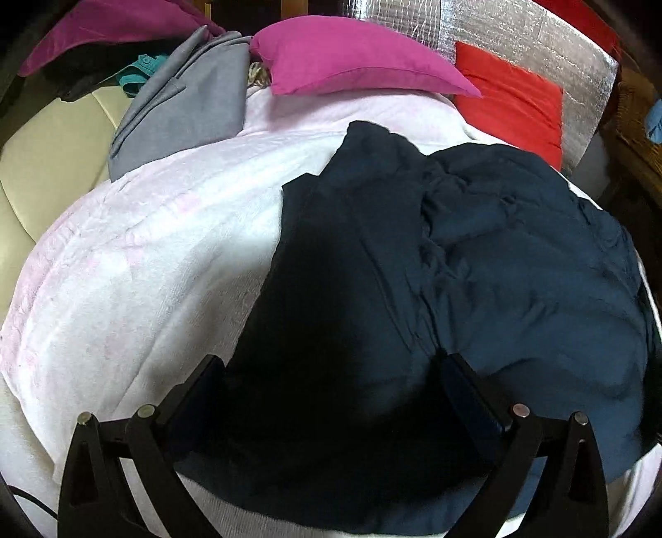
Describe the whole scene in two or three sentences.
A dark navy padded cloth item lies spread over a pale white-pink blanket, with two black gripper jaws reaching in from the bottom edge. Behind it are a folded grey cloth, a magenta cushion and a red cushion. A cream padded surface shows at the left, and a shiny silver quilted surface is at the upper right.
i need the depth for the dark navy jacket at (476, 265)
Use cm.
Approximately 11.6 cm.
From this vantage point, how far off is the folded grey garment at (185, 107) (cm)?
Approximately 31.3 cm.
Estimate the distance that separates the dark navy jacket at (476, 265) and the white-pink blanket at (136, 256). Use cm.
Approximately 26.6 cm.
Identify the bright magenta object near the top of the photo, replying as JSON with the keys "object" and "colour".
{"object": "cushion", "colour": "magenta"}
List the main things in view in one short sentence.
A dark navy padded cloth item, a white-pink blanket, a folded grey cloth, a magenta cushion, a red cushion, a silver quilted surface and black gripper fingers are in view.
